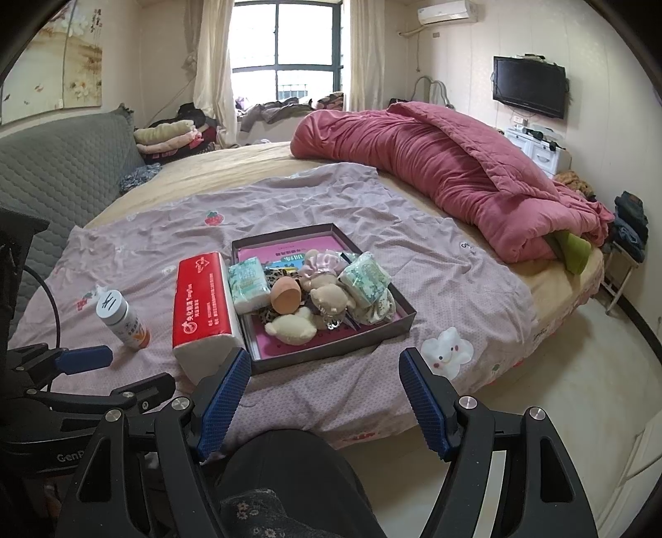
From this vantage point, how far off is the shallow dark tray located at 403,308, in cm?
36.5 cm
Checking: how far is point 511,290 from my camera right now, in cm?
41.1 cm
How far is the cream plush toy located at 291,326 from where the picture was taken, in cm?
30.1 cm
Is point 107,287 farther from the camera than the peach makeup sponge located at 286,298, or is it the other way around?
point 107,287
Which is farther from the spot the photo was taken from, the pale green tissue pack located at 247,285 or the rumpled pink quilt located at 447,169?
the rumpled pink quilt
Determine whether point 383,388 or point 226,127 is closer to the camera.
point 383,388
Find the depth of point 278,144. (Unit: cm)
168.0 cm
